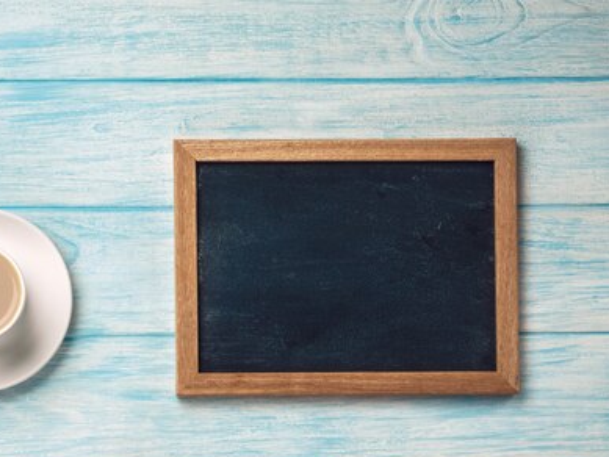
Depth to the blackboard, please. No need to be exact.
Close to 0.92m.
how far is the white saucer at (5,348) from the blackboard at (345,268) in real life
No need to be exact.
0.23m or so.
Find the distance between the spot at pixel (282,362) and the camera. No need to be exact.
It's roughly 0.92m from the lens.
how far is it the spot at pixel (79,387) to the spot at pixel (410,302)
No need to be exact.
Roughly 0.23m.
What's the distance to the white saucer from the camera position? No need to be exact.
It's 0.91m away.
